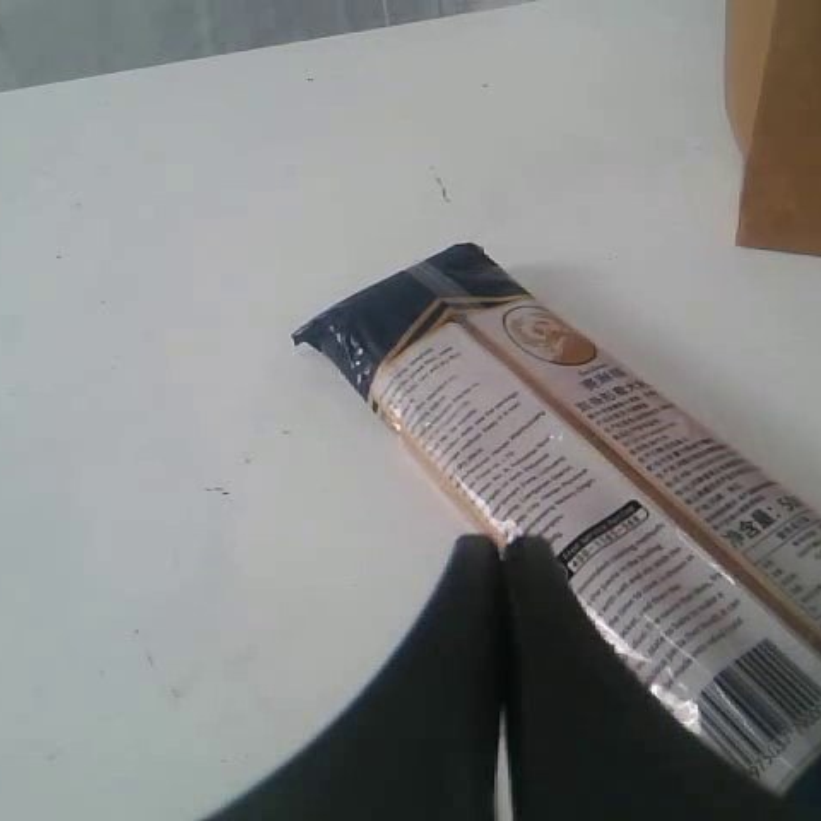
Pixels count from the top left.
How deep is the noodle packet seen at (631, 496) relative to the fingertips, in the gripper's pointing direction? 13.2 centimetres
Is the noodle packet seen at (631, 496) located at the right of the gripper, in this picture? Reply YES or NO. YES
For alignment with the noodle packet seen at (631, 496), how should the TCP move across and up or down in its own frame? 4.2 centimetres to the right; 5.7 centimetres down
